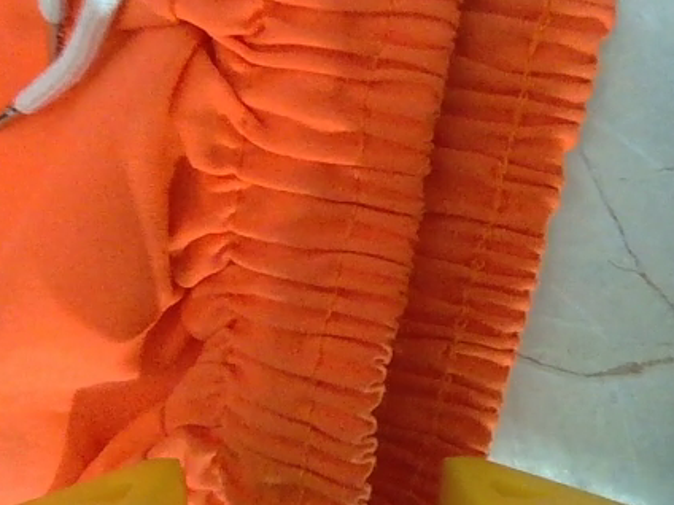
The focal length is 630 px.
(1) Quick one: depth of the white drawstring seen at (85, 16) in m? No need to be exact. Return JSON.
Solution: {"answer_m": 0.10}
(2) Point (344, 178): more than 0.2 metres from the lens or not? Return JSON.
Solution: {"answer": false}
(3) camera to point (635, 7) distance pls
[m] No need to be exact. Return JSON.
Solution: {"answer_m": 0.09}
